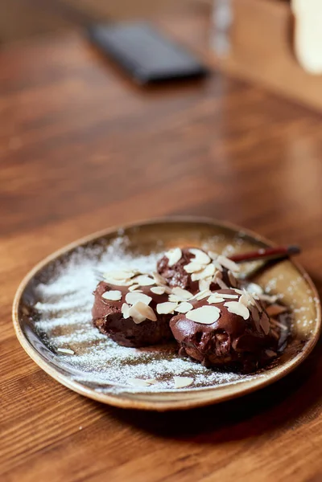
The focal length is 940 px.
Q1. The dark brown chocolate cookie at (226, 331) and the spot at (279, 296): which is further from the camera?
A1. The spot at (279, 296) is more distant.

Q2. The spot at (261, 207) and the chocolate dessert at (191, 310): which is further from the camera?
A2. The spot at (261, 207) is more distant.

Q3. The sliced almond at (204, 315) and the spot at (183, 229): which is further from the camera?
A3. The spot at (183, 229) is more distant.

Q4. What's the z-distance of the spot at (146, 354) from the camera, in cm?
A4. Roughly 62.5 centimetres.

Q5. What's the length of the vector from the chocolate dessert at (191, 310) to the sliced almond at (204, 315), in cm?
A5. My estimate is 1.1 centimetres.

